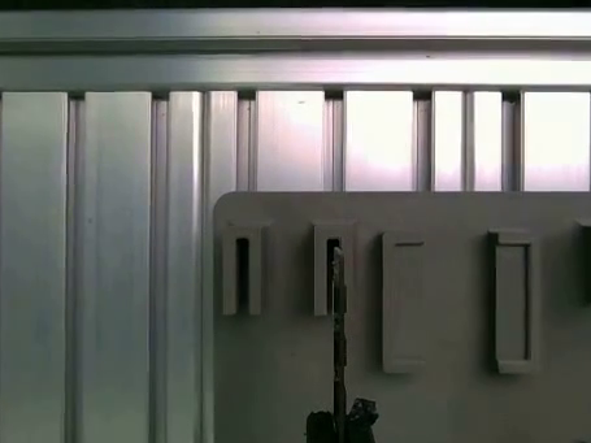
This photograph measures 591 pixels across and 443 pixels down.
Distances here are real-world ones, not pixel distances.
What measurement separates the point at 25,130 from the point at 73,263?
6.4cm

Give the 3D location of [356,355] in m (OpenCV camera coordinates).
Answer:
(0.026, 0.058, 0.223)

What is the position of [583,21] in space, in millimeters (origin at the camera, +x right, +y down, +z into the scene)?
(127, -88, 223)

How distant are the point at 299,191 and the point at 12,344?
149 mm

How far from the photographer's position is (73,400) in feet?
0.775

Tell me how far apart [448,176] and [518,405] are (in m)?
0.104

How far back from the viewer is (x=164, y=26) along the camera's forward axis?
9.00 inches

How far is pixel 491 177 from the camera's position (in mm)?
226

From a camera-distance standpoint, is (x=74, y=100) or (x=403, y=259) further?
(x=74, y=100)

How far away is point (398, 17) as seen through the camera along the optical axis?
22.5cm

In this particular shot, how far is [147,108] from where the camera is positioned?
232 millimetres

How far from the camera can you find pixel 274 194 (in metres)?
0.224

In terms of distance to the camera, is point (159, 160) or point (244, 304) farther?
point (159, 160)

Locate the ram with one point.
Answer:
(339,324)

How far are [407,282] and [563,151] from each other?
92mm

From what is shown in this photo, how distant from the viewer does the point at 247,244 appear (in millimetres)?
208

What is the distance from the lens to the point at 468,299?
22.1 centimetres
